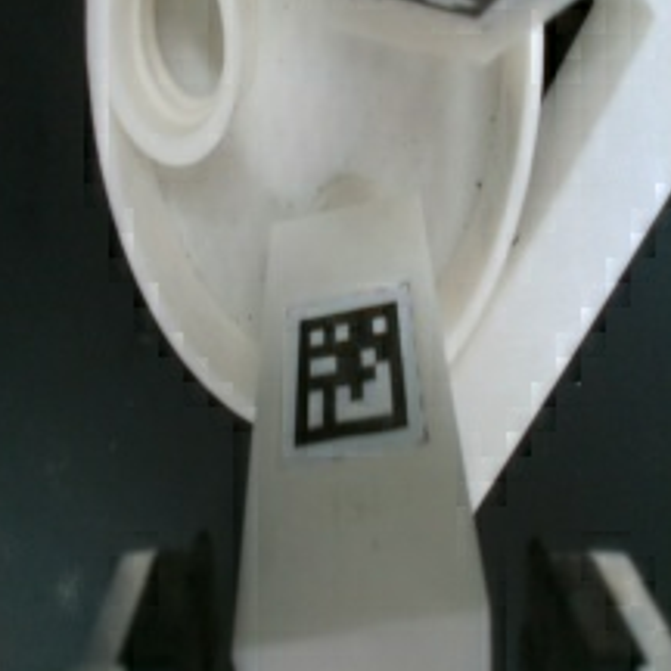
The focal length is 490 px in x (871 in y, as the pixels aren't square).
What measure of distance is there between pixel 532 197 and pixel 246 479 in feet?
0.342

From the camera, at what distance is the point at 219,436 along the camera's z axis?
0.166 m

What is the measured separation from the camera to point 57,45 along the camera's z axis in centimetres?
13.8

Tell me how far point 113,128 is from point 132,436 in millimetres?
72

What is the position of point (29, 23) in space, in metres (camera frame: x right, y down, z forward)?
(-0.085, -0.049, 0.137)

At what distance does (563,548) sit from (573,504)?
10 mm

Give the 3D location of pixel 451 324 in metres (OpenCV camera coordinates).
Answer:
(0.030, -0.002, 0.124)

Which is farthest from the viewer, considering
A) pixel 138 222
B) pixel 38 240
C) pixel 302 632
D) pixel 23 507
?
pixel 23 507

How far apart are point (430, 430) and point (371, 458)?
1.0 cm

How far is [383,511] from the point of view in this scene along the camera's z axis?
76 millimetres

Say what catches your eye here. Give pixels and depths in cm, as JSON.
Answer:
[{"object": "seat", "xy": [172, 265], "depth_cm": 13.1}]

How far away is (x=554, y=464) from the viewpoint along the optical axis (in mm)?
164

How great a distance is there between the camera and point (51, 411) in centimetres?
16.6

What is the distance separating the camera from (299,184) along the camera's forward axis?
13.5 cm

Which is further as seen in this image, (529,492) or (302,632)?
(529,492)

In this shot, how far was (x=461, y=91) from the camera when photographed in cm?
12.8

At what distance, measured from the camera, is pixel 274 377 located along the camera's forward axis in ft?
0.309

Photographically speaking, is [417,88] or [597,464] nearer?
[417,88]
